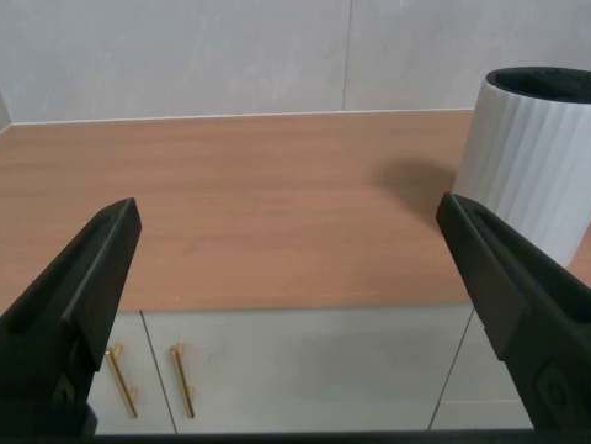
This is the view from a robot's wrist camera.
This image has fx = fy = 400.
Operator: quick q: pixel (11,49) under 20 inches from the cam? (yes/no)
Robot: no
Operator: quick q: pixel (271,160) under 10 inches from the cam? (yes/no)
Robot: no
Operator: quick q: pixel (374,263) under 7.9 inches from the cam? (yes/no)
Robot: no
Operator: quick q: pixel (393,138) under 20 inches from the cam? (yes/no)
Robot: no
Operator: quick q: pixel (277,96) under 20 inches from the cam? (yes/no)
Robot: no
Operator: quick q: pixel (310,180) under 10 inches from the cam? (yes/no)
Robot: no
